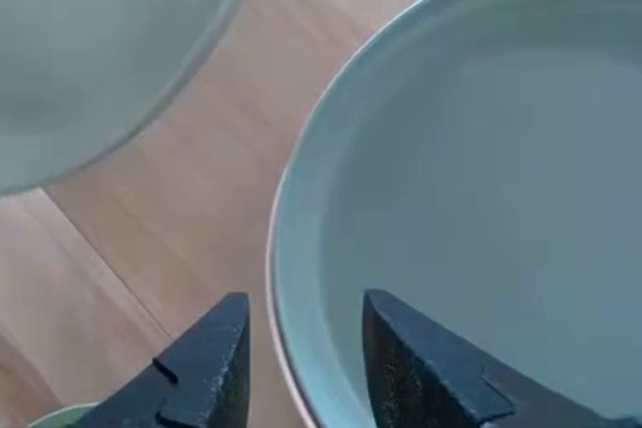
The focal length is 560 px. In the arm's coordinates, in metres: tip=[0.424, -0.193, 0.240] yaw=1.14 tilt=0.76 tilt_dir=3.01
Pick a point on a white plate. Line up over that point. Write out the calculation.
White plate: at (36, 19)
Where the gripper would land: (383, 389)
Gap right in the picture ~ -0.098 m
Gap up in the picture ~ 0.113 m
Picture right, in the arm's axes = (cos(yaw), sin(yaw)) = (cos(1.14), sin(1.14)) = (0.418, 0.909)
Picture up, in the arm's axes = (-sin(yaw), cos(yaw)) = (-0.909, 0.418)
Move = gap right * picture right + gap up * picture up = -0.098 * (0.418, 0.909) + 0.113 * (-0.909, 0.418) = (-0.144, -0.042) m
Goal = tip + move = (0.424, -0.193) + (-0.144, -0.042) = (0.280, -0.235) m
Distance to move = sqrt((-0.144)**2 + (-0.042)**2) = 0.150 m
Lined up before moving (within 0.02 m)? 0.150 >= 0.02, so no
